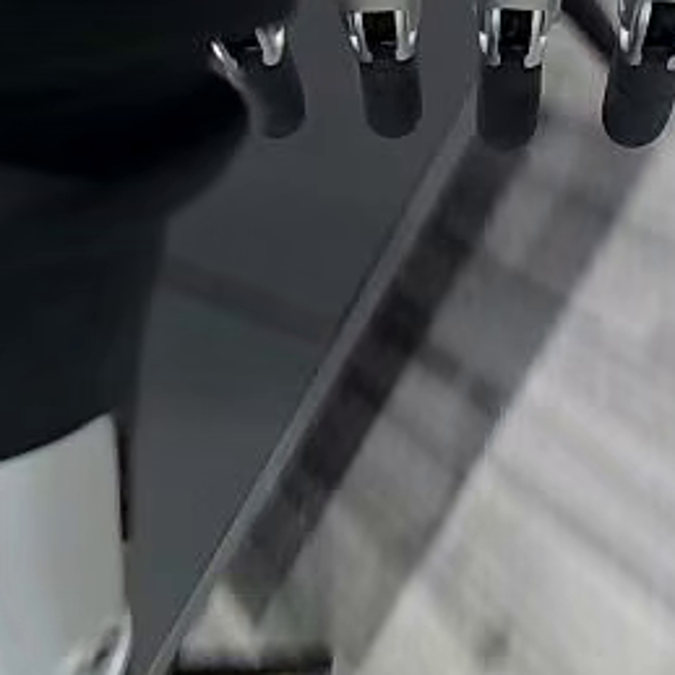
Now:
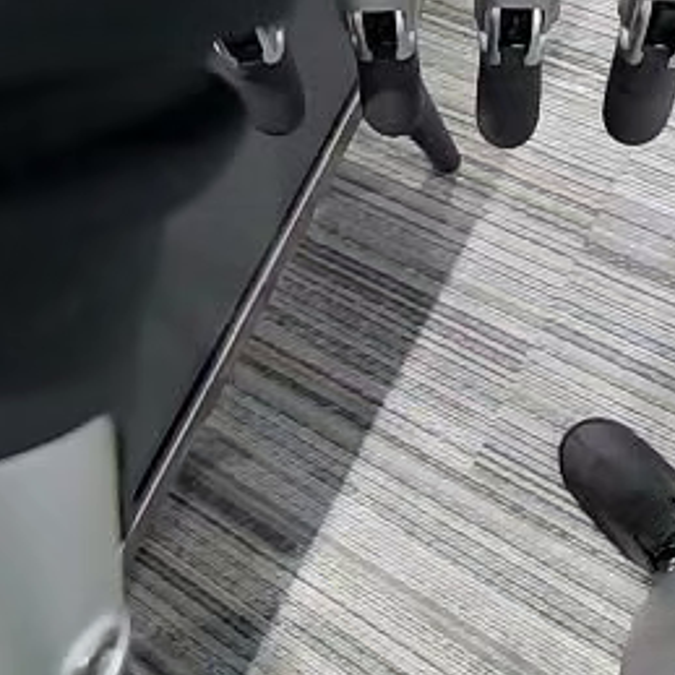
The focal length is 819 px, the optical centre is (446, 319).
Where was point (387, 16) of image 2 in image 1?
on the gripper
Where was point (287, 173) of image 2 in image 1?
hidden
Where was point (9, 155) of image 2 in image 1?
on the gripper
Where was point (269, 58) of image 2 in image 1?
on the gripper
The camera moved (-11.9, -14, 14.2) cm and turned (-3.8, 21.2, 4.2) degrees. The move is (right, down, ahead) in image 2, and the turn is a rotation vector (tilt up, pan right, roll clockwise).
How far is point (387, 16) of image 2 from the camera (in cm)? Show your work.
Match in image 1: it moves with the camera, so can't triangulate
Depth by eye ≈ 15.9 cm
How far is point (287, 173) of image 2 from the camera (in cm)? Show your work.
Match in image 1: hidden, so can't triangulate
Depth by eye ≈ 42.6 cm
